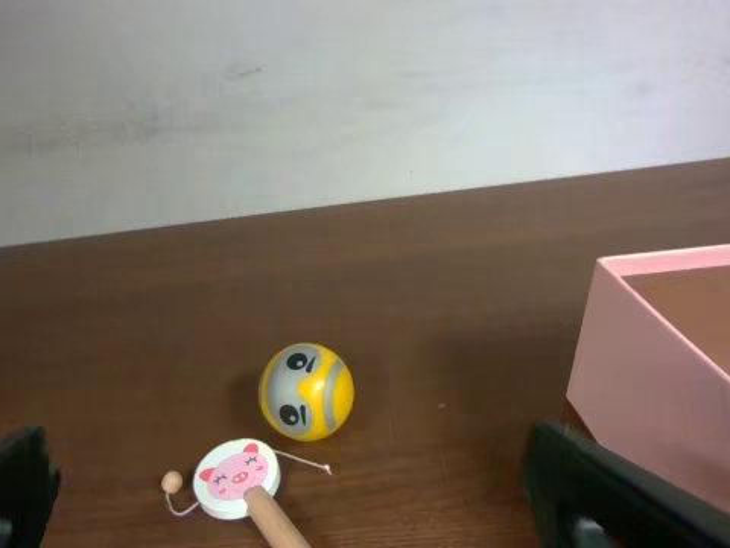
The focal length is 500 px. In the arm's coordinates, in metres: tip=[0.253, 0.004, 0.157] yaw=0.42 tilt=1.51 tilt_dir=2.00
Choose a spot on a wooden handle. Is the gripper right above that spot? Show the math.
Wooden handle: at (259, 504)
Going straight down, the gripper lands: below the picture
Offset right in the picture ≈ -0.036 m
Offset up in the picture ≈ 0.100 m
Picture right, in the arm's axes = (cos(yaw), sin(yaw)) = (cos(0.42), sin(0.42)) = (0.913, 0.408)
Picture up, in the arm's axes = (-sin(yaw), cos(yaw)) = (-0.408, 0.913)
Move = offset right * picture right + offset up * picture up = -0.036 * (0.913, 0.408) + 0.100 * (-0.408, 0.913) = (-0.074, 0.077) m
New position = tip + move = (0.253, 0.004) + (-0.074, 0.077) = (0.179, 0.081) m
Length of the move = sqrt((-0.074)^2 + 0.077^2) = 0.107 m
Lined up (within 0.02 m)? 0.107 >= 0.02, so no
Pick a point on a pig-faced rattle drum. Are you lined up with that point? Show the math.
Pig-faced rattle drum: at (239, 477)
Going straight down, the gripper lands: below the picture
Offset right in the picture ≈ -0.049 m
Offset up in the picture ≈ 0.121 m
Picture right, in the arm's axes = (cos(yaw), sin(yaw)) = (cos(0.42), sin(0.42)) = (0.913, 0.408)
Picture up, in the arm's axes = (-sin(yaw), cos(yaw)) = (-0.408, 0.913)
Move = offset right * picture right + offset up * picture up = -0.049 * (0.913, 0.408) + 0.121 * (-0.408, 0.913) = (-0.094, 0.090) m
New position = tip + move = (0.253, 0.004) + (-0.094, 0.090) = (0.159, 0.094) m
Length of the move = sqrt((-0.094)^2 + 0.090^2) = 0.130 m
Lined up (within 0.02 m)? 0.130 >= 0.02, so no
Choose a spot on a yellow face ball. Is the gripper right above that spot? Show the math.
Yellow face ball: at (307, 379)
Going straight down, the gripper lands: below the picture
Offset right in the picture ≈ -0.005 m
Offset up in the picture ≈ 0.149 m
Picture right, in the arm's axes = (cos(yaw), sin(yaw)) = (cos(0.42), sin(0.42)) = (0.913, 0.408)
Picture up, in the arm's axes = (-sin(yaw), cos(yaw)) = (-0.408, 0.913)
Move = offset right * picture right + offset up * picture up = -0.005 * (0.913, 0.408) + 0.149 * (-0.408, 0.913) = (-0.065, 0.134) m
New position = tip + move = (0.253, 0.004) + (-0.065, 0.134) = (0.188, 0.138) m
Length of the move = sqrt((-0.065)^2 + 0.134^2) = 0.149 m
Lined up (within 0.02 m)? 0.149 >= 0.02, so no
